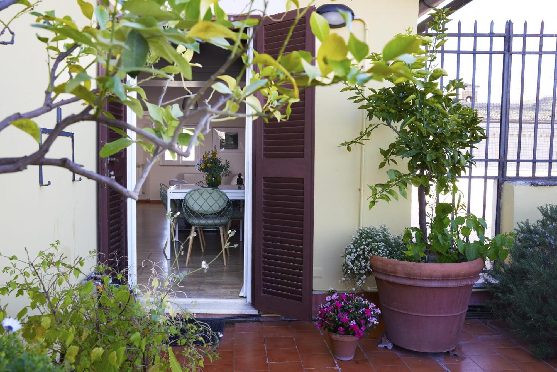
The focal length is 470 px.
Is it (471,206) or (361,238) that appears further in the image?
(471,206)

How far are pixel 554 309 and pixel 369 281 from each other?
54.0 inches

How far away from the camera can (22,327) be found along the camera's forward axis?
4.74 ft

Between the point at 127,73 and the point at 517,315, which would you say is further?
the point at 517,315

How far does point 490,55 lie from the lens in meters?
3.89

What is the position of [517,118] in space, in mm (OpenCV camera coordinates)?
(2044, -573, 3977)

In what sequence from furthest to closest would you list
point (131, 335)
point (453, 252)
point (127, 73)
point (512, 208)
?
1. point (512, 208)
2. point (453, 252)
3. point (131, 335)
4. point (127, 73)

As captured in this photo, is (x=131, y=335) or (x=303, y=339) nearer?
(x=131, y=335)

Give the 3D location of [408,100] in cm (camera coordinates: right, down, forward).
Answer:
(83, -55, 298)

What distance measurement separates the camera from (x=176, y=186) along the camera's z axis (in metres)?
6.38

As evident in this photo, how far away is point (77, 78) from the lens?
0.67m

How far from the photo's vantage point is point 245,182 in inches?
155

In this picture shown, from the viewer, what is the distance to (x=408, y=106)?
10.4 ft

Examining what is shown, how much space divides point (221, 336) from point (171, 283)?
1.08 meters

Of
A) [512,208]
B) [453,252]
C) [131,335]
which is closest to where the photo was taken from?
[131,335]

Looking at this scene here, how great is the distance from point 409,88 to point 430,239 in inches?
41.9

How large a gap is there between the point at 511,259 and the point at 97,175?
3.73 m

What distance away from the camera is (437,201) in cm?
413

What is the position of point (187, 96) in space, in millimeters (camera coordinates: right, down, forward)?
(-217, -213, 1111)

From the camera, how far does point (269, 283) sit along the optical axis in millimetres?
3674

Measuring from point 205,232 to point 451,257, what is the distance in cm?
515

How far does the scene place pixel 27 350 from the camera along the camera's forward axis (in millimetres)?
1145

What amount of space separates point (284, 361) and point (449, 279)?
1202mm
